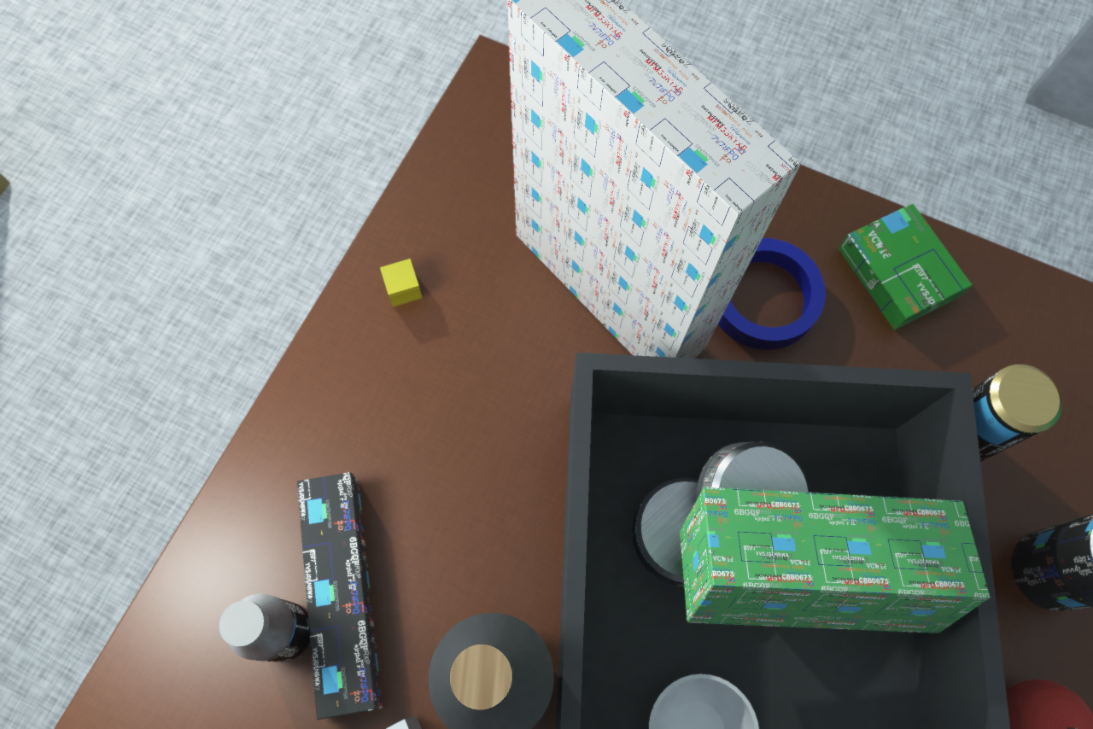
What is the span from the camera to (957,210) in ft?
5.676

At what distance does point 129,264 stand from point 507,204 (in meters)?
1.092

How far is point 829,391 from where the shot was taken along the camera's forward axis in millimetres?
701

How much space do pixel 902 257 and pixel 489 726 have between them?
558mm

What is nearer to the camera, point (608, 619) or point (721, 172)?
point (721, 172)

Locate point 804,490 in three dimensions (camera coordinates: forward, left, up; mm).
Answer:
(703, -202, -98)

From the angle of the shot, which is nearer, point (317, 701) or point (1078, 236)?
point (317, 701)

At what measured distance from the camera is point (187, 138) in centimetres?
175.9

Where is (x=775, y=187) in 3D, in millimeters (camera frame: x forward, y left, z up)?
(522, -133, 103)

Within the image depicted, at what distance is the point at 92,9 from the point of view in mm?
1857

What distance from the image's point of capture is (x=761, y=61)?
183.8 centimetres

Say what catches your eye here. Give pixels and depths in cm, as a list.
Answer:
- cube (400,282): 80.3 cm

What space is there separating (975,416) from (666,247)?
0.288 meters

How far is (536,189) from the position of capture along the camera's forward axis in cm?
72.9

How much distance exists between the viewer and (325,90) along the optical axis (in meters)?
1.801

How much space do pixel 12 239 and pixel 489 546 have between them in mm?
1383

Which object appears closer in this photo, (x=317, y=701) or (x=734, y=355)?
(x=317, y=701)

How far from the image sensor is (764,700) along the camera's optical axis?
28.12 inches
